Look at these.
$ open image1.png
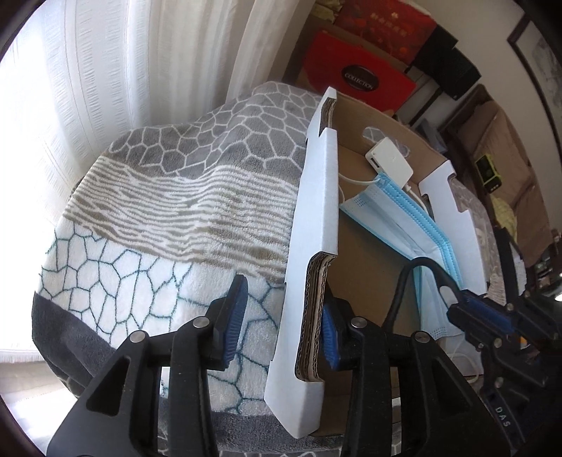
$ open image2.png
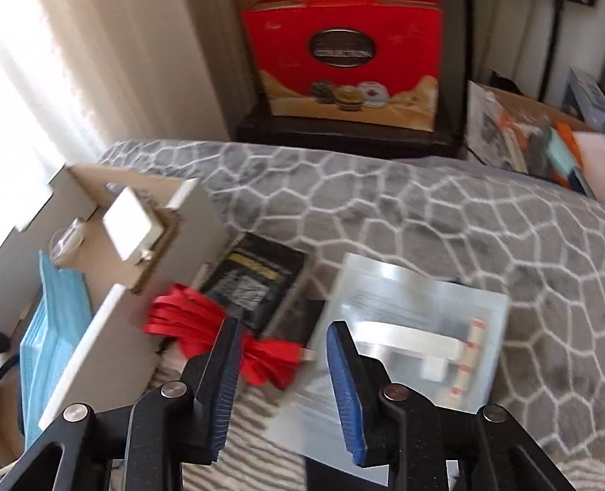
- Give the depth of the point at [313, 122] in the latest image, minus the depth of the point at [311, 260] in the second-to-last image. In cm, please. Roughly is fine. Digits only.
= 52
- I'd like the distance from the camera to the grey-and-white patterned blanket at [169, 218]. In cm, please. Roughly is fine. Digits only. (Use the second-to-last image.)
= 18
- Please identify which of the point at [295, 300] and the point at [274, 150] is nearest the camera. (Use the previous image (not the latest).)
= point at [295, 300]
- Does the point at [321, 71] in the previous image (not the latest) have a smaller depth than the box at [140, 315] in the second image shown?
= nope
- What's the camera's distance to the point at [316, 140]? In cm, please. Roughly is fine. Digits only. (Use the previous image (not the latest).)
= 16
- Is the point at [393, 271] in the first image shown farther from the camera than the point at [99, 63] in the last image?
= nope
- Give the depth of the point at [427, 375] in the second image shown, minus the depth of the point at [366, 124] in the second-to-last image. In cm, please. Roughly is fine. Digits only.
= -5
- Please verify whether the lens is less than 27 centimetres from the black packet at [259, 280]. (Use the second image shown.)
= yep
